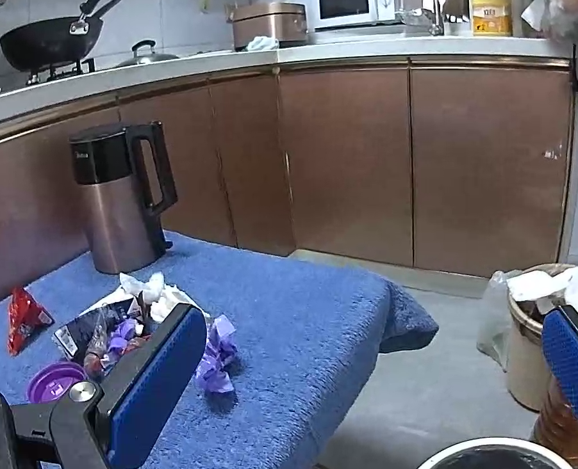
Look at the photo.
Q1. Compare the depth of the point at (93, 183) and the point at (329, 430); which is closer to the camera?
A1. The point at (329, 430)

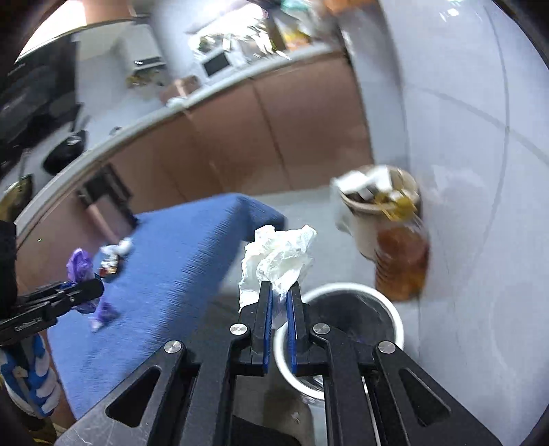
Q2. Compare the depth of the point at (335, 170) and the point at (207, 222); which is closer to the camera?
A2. The point at (207, 222)

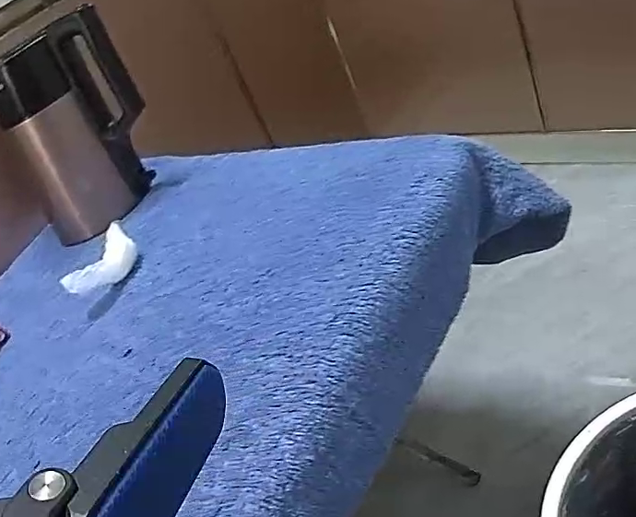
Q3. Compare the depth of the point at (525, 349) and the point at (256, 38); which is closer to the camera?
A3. The point at (525, 349)

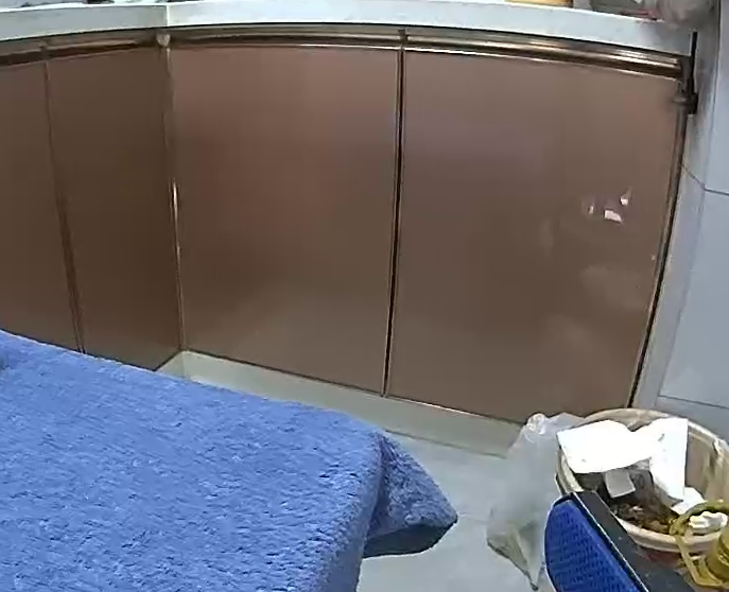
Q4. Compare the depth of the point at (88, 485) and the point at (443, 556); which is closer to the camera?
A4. The point at (88, 485)

